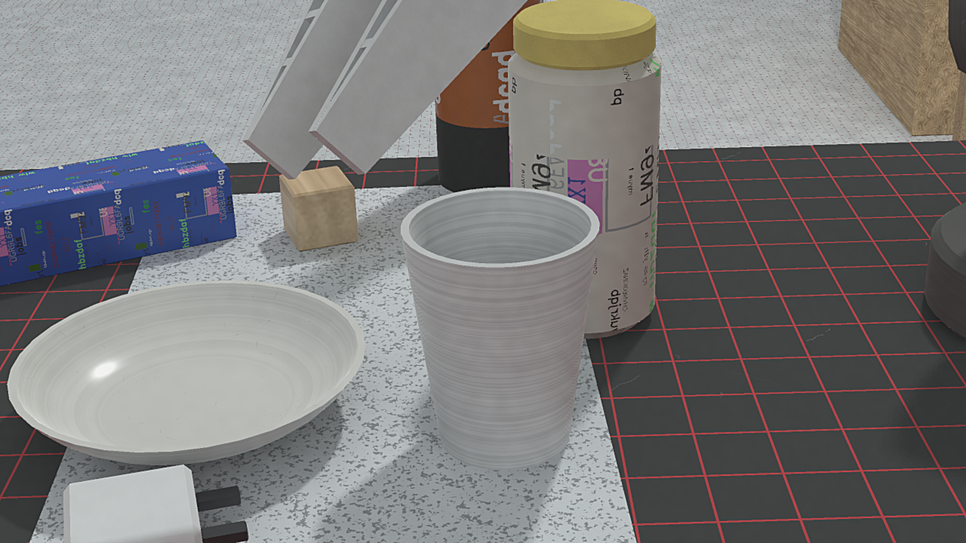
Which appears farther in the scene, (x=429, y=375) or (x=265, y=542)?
(x=429, y=375)

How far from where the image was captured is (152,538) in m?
0.46

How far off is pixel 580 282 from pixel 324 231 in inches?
9.44

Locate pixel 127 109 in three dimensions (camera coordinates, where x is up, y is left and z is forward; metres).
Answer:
(0.425, 0.933, 3.703)

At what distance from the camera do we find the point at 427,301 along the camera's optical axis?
50.1cm

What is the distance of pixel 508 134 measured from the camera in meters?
0.75

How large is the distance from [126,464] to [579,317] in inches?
7.18

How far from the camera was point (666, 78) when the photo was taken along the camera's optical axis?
3815 mm

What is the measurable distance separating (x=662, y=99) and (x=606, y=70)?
123.87 inches

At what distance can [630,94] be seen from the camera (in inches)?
22.40

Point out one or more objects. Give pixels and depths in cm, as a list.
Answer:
- jar (593, 137): 57.2 cm
- cup (502, 317): 49.0 cm

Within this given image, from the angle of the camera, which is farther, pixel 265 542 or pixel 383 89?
pixel 265 542

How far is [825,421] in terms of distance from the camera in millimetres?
553

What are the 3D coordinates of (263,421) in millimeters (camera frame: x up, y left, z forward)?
(-59, 86, 555)

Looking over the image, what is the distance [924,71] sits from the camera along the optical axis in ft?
10.80

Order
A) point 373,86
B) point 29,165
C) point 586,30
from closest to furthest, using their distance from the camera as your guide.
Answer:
point 373,86
point 586,30
point 29,165

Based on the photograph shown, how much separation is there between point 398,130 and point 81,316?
0.37m

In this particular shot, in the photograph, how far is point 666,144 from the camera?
3361 mm
